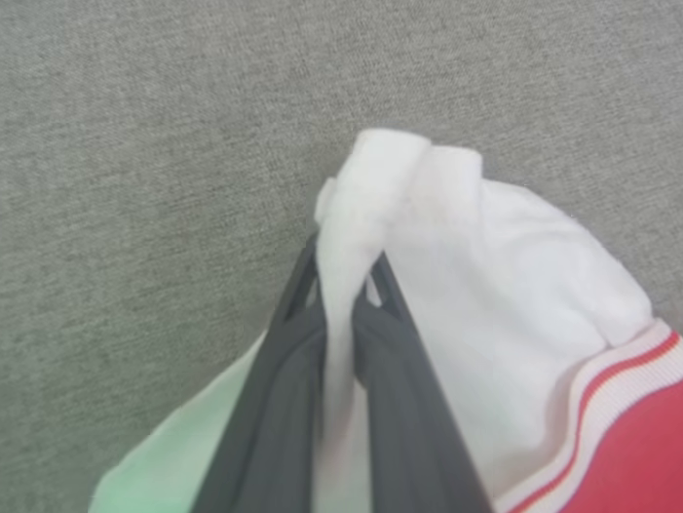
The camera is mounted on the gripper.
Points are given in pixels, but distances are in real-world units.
What's the distance between the spot at pixel <180, 0> and the spot at pixel <304, 188>? Roughly 7.2 centimeters
How far away does the spot at pixel <376, 57> sit from the point where this was shot? Roughly 14.8 centimeters
Give an estimate of the distance between the spot at pixel <132, 421> and the spot at pixel <376, 57>. Roughly 12.5 centimeters
What's the depth of the spot at pixel <620, 19> in this frame? Roughly 16.4 centimeters
Tell me how far it is between the spot at pixel <166, 41> and the spot at pixel <416, 49>. Roughly 7.8 centimeters
